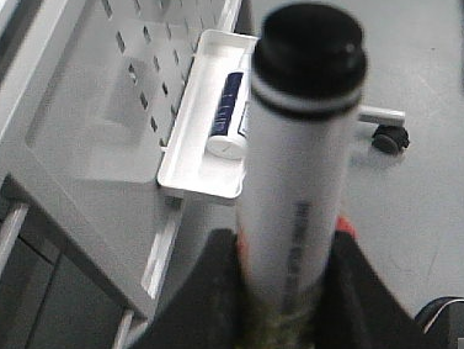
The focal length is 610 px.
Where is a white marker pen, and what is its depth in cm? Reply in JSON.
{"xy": [308, 59], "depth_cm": 7.1}
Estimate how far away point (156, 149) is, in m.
0.600
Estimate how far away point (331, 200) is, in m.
0.088
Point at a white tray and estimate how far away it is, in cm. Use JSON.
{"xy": [192, 173], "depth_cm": 62.5}
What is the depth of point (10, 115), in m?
0.310
